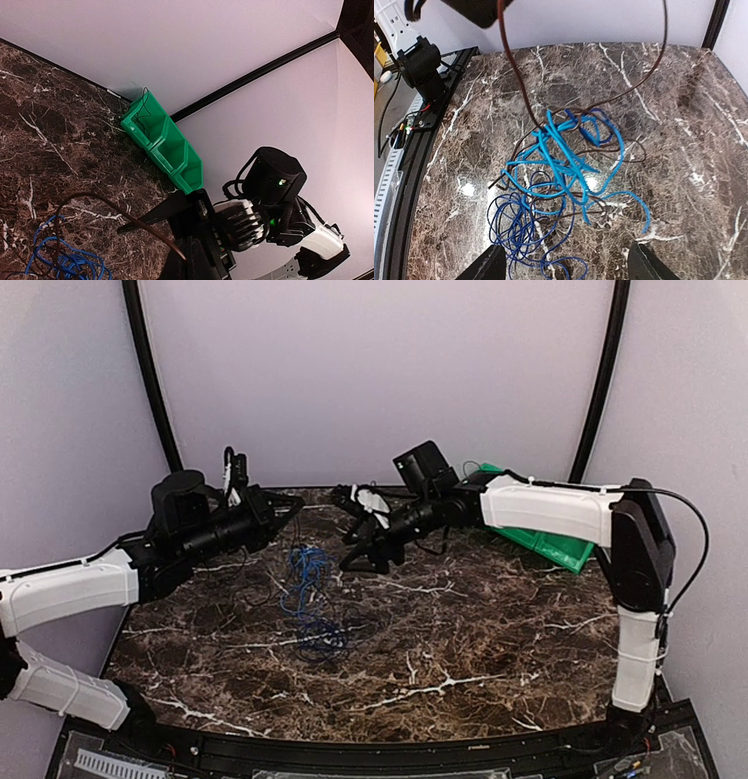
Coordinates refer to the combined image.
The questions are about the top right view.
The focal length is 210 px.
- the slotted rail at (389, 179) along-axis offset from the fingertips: 0.193 meters
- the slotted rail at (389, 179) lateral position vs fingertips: 0.349 meters to the left
